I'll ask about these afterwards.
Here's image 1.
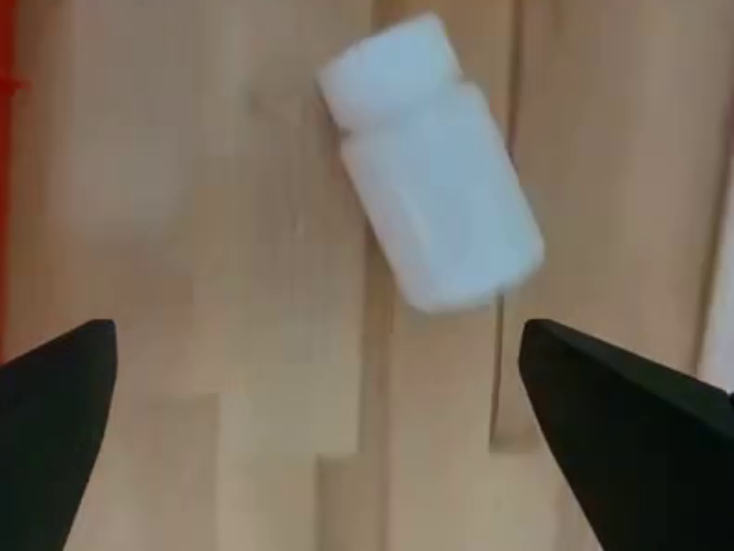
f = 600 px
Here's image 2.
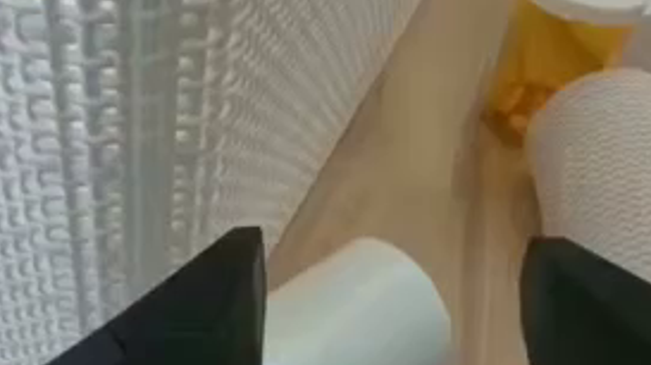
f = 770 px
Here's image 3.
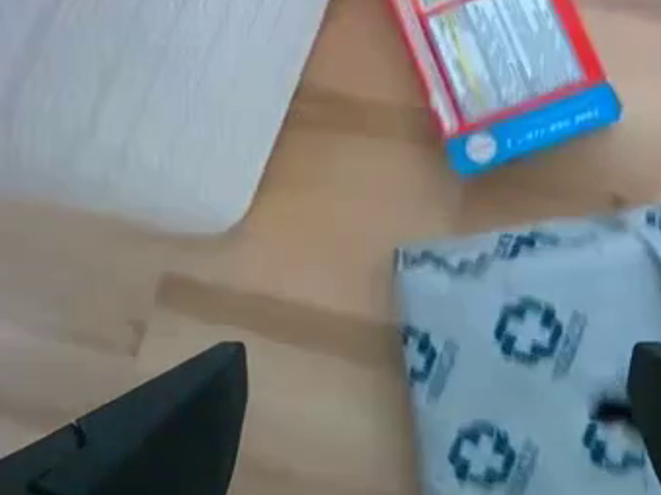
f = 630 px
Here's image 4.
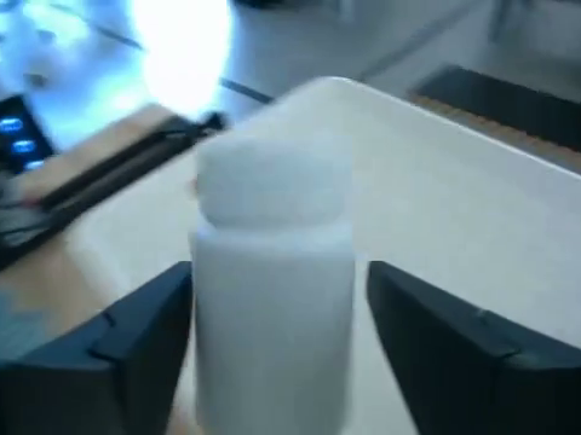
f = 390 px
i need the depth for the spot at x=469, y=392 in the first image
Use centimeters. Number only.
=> 20.4
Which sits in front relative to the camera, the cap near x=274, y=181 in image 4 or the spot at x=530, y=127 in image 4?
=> cap near x=274, y=181 in image 4
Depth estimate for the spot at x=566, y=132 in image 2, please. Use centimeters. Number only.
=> 25.5
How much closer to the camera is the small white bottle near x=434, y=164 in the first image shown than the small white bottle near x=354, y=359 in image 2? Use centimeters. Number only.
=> 3.6
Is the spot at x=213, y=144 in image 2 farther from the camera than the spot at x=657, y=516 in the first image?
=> Yes.
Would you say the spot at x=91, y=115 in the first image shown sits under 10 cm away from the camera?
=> No.
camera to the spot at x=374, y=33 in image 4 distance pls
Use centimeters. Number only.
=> 280.6
